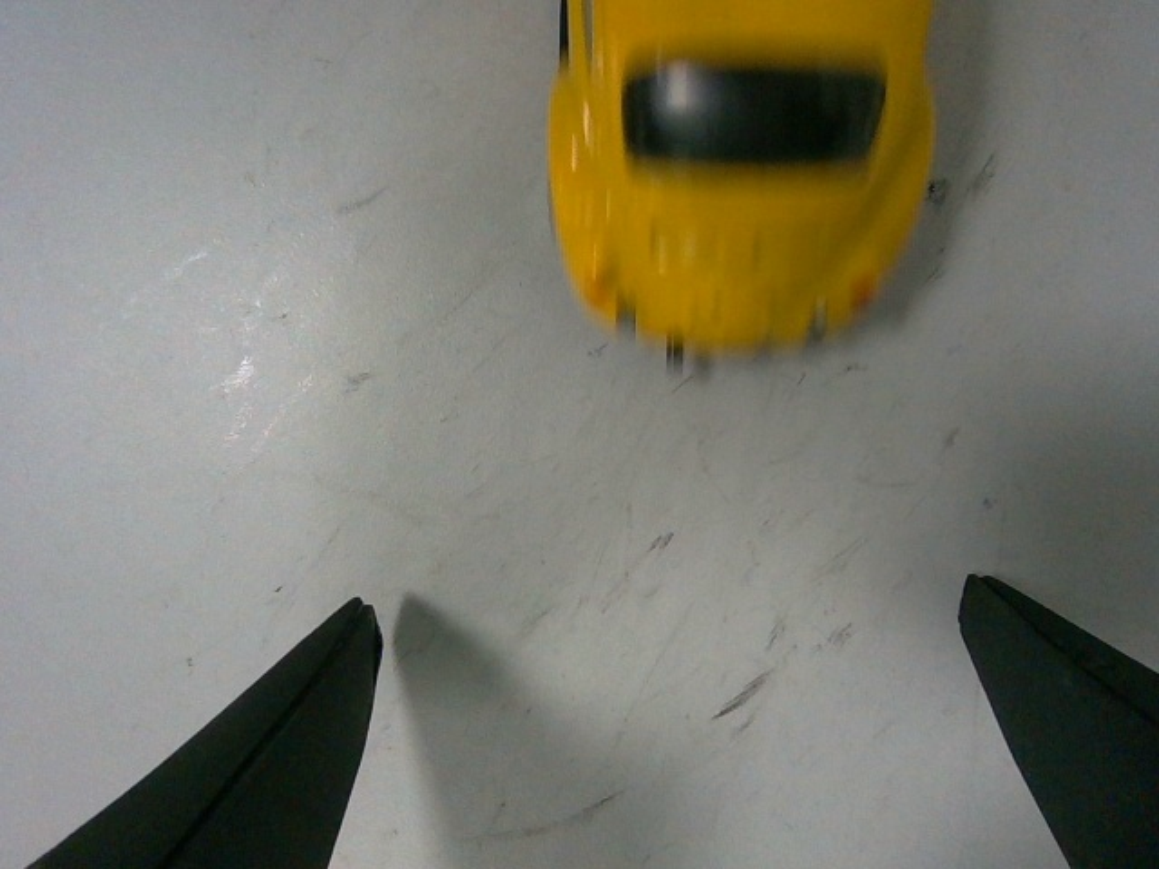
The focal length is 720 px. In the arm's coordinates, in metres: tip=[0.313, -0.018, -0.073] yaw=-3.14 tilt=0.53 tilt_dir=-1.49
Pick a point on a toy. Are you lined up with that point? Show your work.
Toy: at (743, 162)
Spot straight below the gripper: (634, 592)
Gap right in the image ≈ 0.009 m
Gap up in the image ≈ 0.052 m
Image right, in the arm's axes = (cos(yaw), sin(yaw)) = (cos(-3.14), sin(-3.14)) = (-1.000, -0.002)
Image up, in the arm's axes = (-sin(yaw), cos(yaw)) = (0.002, -1.000)
Move = gap right × image right + gap up × image up = 0.009 × (-1.000, -0.002) + 0.052 × (0.002, -1.000) = (-0.009, -0.052) m
Goal = tip + move = (0.313, -0.018) + (-0.009, -0.052) = (0.304, -0.070) m
Distance to move = √((-0.009)² + (-0.052)²) = 0.053 m
Lined up (within 0.02 m)? 0.053 ≥ 0.02, so no
